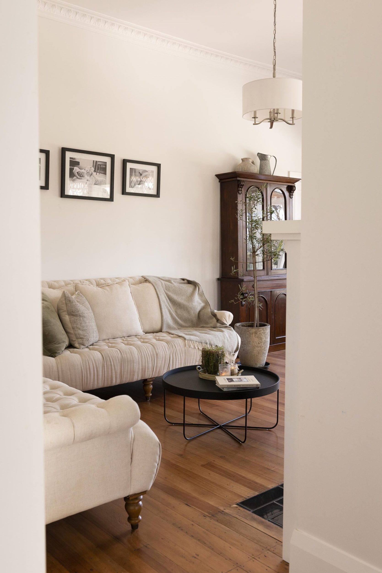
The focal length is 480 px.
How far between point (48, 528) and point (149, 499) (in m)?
0.48

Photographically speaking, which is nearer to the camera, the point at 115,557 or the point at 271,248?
the point at 115,557

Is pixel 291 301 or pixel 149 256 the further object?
pixel 149 256

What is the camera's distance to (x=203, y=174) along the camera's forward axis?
548 centimetres

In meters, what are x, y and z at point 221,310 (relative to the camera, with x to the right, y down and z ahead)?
(0.33, 0.26, 5.09)

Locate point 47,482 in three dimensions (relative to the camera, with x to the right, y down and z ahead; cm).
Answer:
(-52, 70, 173)

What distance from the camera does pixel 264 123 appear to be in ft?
19.5

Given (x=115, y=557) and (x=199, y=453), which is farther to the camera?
(x=199, y=453)

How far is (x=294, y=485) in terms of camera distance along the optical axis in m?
1.82

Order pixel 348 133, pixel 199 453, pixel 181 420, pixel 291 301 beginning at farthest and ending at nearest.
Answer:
pixel 181 420 > pixel 199 453 > pixel 291 301 > pixel 348 133

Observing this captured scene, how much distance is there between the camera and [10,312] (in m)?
0.38

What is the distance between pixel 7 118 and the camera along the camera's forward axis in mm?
371

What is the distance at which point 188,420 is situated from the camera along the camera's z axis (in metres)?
3.43

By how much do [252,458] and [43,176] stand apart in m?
2.99

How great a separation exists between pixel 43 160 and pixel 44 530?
167 inches

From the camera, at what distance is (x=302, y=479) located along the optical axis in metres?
1.64

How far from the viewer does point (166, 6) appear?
434 cm

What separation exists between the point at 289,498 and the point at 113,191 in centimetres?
358

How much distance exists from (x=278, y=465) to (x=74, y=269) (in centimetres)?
268

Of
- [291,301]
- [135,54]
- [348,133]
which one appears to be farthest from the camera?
[135,54]

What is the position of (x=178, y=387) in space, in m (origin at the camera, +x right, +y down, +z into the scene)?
(-0.07, 0.61, 2.90)

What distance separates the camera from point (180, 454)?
283cm

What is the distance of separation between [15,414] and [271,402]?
3.69 metres
